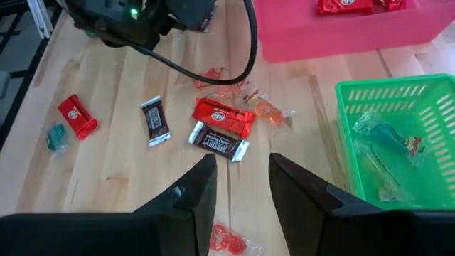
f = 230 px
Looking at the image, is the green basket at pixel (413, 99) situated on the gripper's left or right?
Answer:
Right.
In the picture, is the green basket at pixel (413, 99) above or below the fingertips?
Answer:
Above.
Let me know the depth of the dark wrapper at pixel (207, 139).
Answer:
About 30.1 cm.
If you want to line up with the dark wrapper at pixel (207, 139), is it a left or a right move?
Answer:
Left.
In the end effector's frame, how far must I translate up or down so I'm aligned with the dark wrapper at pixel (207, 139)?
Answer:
Down 6.4 cm.
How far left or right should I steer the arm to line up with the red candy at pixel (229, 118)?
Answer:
Left 0.7 cm.
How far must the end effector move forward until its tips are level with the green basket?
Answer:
About 15.5 cm.
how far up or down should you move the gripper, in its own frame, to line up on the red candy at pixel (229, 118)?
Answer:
Down 4.0 cm.
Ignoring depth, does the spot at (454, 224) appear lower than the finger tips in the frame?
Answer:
Yes.
